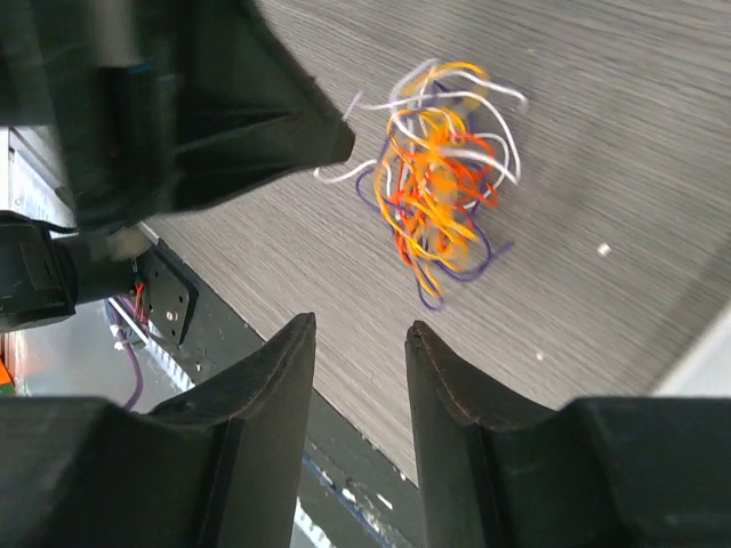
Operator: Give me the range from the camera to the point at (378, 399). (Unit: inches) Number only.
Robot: 11.6
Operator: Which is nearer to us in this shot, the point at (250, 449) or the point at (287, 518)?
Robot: point at (250, 449)
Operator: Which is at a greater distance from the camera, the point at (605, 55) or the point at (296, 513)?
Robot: point at (296, 513)
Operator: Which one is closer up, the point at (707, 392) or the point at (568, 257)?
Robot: point at (707, 392)
